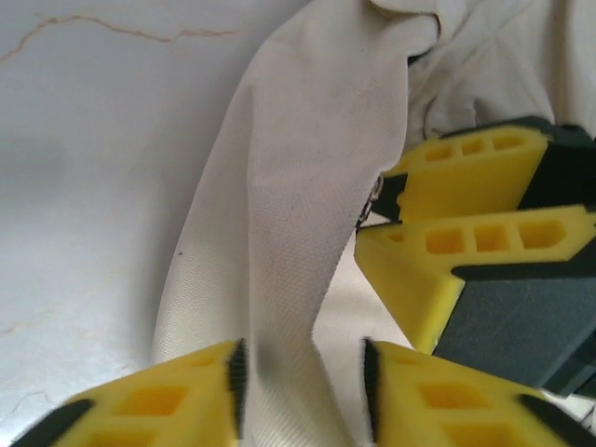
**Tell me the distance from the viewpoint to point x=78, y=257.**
131 mm

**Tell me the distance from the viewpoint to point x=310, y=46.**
161 mm

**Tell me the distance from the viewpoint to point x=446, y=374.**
71 mm

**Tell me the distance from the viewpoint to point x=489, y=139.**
138 mm

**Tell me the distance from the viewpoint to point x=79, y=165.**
128 mm

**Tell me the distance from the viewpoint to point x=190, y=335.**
144 mm

